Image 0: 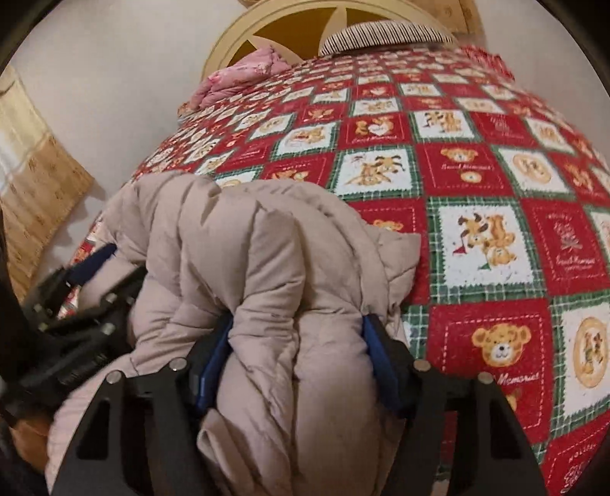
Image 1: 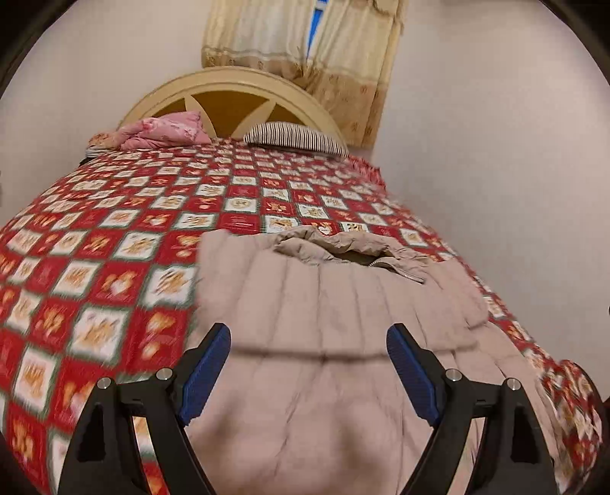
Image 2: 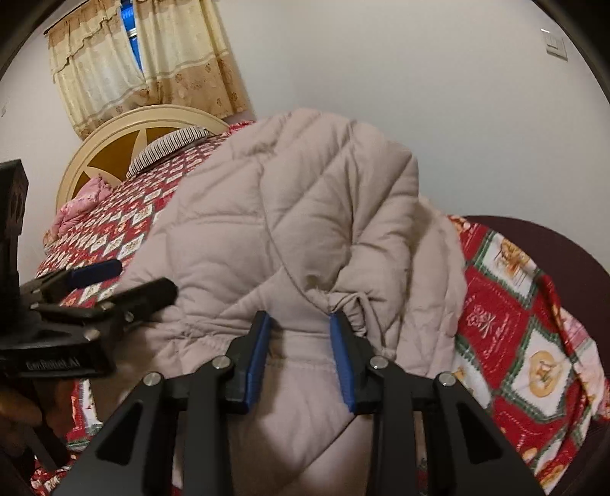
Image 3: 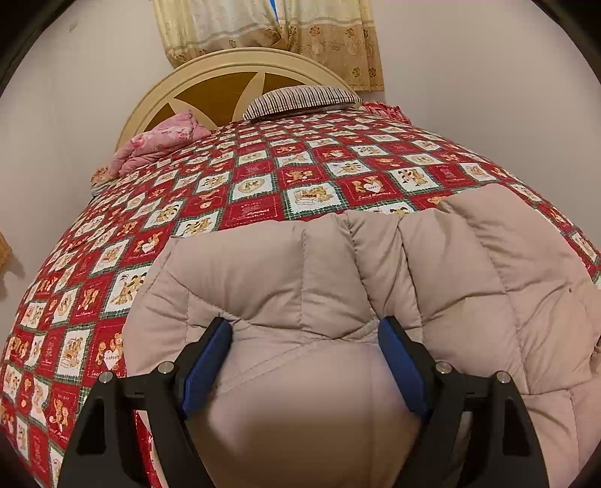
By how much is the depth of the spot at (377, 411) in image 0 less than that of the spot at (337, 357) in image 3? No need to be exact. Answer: 21 mm.
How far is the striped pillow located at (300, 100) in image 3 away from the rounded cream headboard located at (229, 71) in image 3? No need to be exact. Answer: 564 mm.
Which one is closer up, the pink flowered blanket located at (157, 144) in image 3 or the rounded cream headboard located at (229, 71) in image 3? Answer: The pink flowered blanket.
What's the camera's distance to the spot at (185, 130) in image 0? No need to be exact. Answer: 806 mm.
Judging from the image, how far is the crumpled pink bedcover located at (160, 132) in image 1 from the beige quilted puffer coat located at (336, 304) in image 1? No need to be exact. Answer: 1283 mm.
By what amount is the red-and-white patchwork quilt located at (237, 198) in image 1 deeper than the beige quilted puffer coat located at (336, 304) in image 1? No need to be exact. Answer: 291 mm.
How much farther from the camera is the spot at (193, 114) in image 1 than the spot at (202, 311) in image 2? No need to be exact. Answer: 1064 mm.
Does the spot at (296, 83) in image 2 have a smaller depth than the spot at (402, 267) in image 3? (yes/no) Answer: No.
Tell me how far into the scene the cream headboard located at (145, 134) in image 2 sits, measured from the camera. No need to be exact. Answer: 1326 mm.
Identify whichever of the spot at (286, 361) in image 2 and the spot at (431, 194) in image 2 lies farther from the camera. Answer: The spot at (431, 194) in image 2.
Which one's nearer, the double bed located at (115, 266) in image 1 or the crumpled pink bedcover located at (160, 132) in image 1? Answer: The double bed.
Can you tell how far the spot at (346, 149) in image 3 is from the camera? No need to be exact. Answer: 516 mm.
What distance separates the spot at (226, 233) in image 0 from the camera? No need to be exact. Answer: 92 mm.
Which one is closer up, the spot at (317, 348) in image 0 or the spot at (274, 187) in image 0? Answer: The spot at (317, 348) in image 0.
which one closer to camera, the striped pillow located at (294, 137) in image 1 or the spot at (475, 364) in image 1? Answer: The spot at (475, 364) in image 1.
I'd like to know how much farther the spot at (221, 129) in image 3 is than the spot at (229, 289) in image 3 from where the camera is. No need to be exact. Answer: 1002 mm.
